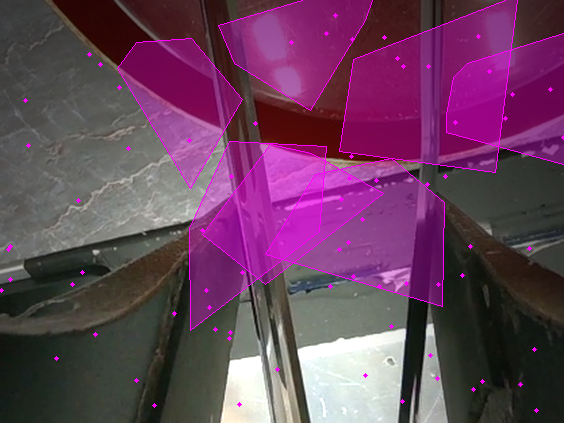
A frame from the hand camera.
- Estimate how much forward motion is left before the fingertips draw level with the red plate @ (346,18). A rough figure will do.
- 11 cm
